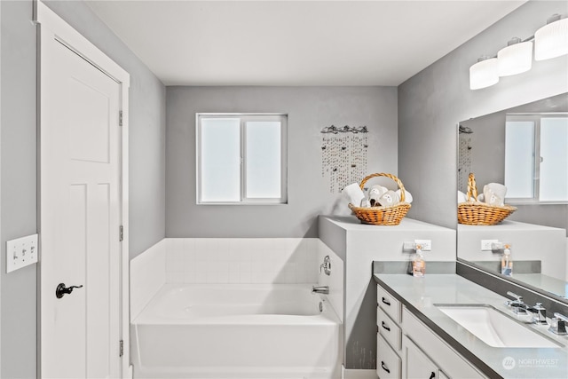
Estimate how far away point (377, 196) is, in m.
3.11
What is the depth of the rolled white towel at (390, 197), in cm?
301.4
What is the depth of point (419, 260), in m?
2.65
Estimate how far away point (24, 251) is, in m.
1.48
